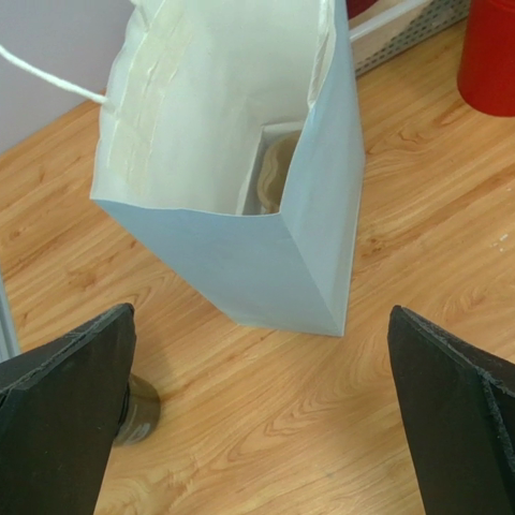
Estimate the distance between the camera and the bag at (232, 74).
42.6 centimetres.
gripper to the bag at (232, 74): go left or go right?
Left.
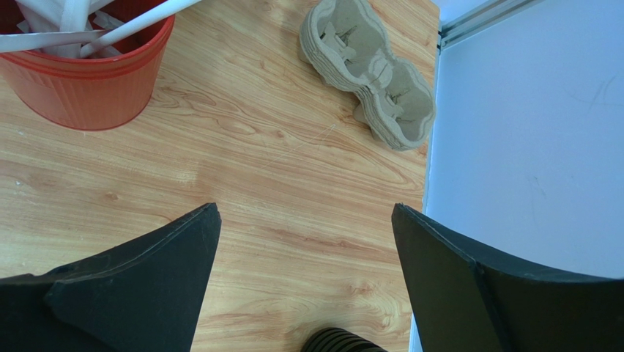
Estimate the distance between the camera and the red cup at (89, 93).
18.6 centimetres.
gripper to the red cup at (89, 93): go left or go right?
Left.
